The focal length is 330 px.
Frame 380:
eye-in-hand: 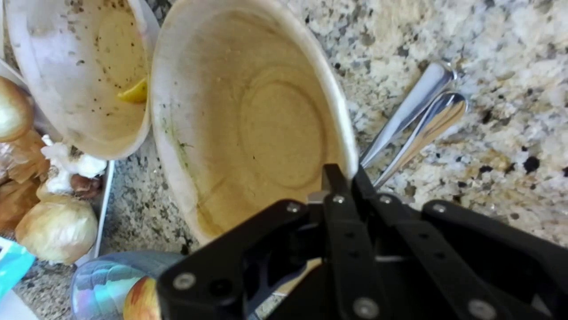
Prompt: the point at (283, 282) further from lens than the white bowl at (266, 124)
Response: nope

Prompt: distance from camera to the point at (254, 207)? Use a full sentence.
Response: From the lens, the point at (254, 207) is about 25.4 cm away.

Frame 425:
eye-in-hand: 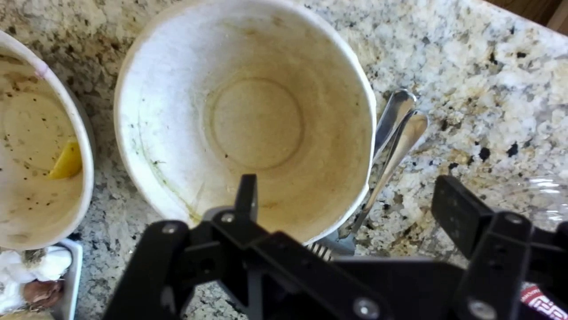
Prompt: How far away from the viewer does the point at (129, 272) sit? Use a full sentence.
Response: In camera coordinates, the point at (129, 272) has a depth of 8.8 cm.

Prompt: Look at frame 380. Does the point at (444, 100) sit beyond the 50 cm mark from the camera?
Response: nope

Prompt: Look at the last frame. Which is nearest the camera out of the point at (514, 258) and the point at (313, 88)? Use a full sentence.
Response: The point at (514, 258) and the point at (313, 88) differ in depth, and the closer of them is the point at (514, 258).

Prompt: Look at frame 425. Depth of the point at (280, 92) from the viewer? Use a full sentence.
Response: The point at (280, 92) has a depth from the camera of 29.3 cm.

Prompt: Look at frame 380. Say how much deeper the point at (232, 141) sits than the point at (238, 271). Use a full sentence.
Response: The depth gap between the point at (238, 271) and the farther point at (232, 141) is 16.5 cm.

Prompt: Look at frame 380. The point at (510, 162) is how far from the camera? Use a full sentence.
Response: By my estimate, the point at (510, 162) is 22.6 cm from the camera.

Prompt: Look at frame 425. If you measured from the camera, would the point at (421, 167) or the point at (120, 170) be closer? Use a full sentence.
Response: Checking the point at (421, 167) against the point at (120, 170), the one with less depth is the point at (421, 167).

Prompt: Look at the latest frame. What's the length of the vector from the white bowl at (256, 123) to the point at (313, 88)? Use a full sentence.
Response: Measured in 3D, the distance from the white bowl at (256, 123) to the point at (313, 88) is 6.2 cm.

